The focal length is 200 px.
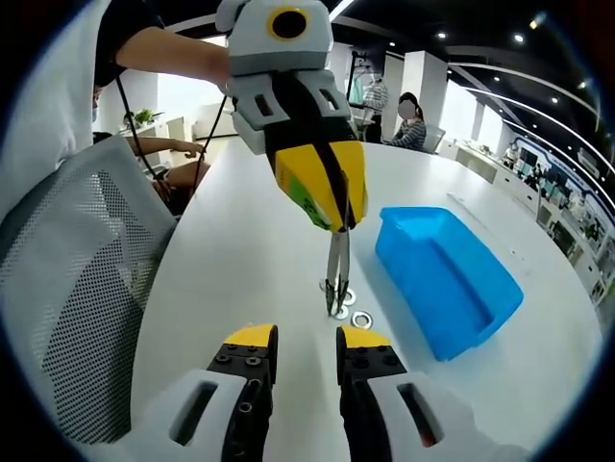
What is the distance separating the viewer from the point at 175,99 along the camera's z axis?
2.926 metres

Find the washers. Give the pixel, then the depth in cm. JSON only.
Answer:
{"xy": [362, 320], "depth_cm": 15.9}

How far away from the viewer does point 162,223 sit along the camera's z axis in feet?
0.737

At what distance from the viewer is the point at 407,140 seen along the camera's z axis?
5.655ft

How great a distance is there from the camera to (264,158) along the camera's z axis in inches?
18.62

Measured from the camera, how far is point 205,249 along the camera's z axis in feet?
0.689

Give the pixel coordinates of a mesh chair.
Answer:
[86, 289]

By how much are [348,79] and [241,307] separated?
209.5cm

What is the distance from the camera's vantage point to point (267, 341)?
0.288 feet

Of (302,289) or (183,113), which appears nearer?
(302,289)

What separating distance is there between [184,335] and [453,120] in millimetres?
5692

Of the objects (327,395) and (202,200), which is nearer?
(327,395)

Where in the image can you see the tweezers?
(336, 269)

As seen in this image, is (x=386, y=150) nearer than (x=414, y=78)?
Yes

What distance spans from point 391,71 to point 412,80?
0.535 meters

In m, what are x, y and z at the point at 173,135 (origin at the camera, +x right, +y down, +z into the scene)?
(-2.637, -1.941, 2.963)

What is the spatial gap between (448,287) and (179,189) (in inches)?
34.01

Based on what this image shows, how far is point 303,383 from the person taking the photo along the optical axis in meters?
0.114

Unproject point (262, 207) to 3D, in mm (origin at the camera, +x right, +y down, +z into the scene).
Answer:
(-67, -40, 289)

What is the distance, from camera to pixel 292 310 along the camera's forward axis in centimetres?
16.4
